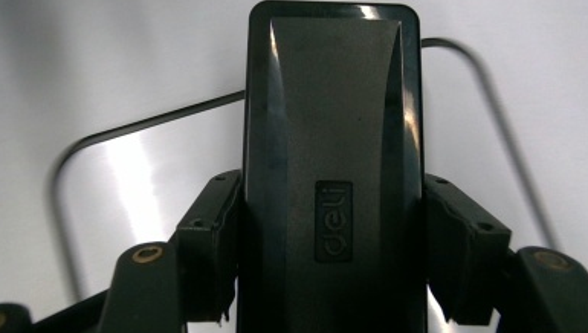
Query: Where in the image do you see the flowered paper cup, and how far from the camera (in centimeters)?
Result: I can't tell, because I don't see any flowered paper cup.
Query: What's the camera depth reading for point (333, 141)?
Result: 8.0 cm
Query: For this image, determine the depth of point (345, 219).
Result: 7.8 cm
